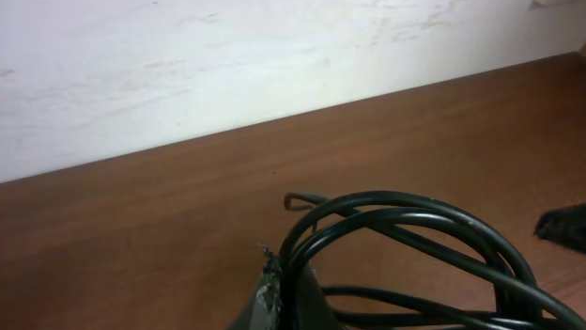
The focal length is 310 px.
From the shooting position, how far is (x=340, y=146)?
0.52m

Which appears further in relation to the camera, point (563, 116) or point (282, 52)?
point (563, 116)

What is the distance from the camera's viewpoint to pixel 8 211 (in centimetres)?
44.5

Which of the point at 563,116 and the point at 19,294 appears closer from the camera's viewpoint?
the point at 19,294

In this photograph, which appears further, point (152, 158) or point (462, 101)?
point (462, 101)

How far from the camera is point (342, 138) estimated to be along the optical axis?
0.53 meters

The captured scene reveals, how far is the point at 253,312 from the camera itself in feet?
0.21

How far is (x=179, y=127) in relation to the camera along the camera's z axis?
20.33 inches

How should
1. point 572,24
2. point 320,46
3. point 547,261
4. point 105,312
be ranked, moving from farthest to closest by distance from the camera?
point 572,24 → point 320,46 → point 547,261 → point 105,312

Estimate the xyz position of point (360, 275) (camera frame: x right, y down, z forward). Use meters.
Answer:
(0.083, 0.136, 0.375)

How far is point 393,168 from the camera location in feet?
1.60

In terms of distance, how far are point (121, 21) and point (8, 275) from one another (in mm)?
350

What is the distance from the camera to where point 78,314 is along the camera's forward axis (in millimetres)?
350

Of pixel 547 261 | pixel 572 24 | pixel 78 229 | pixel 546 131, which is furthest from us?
pixel 572 24

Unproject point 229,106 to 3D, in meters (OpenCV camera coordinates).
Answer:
(-0.108, -0.099, 0.519)

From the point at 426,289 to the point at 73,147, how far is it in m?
0.55

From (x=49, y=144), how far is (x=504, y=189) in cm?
69.5

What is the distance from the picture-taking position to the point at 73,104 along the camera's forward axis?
1.415ft

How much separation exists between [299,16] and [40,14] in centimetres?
31.7

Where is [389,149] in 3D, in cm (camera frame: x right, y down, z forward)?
(16.3, -2.7, 51.5)

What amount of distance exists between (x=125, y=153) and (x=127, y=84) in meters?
0.14

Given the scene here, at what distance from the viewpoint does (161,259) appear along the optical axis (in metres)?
0.39

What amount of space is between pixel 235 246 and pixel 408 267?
8.82 inches
